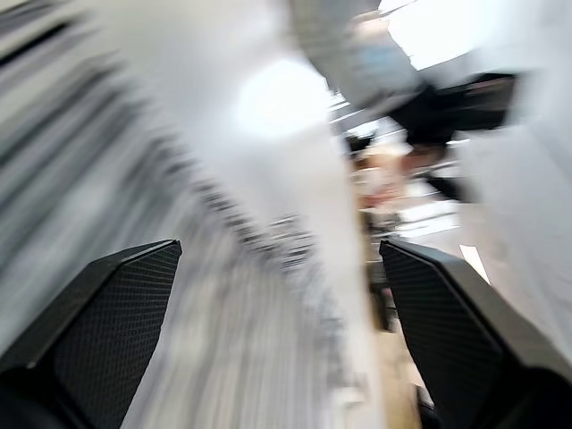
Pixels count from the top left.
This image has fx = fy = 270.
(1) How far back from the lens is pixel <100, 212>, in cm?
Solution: 13 cm
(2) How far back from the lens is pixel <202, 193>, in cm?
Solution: 19 cm
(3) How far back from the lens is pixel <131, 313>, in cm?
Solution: 7 cm
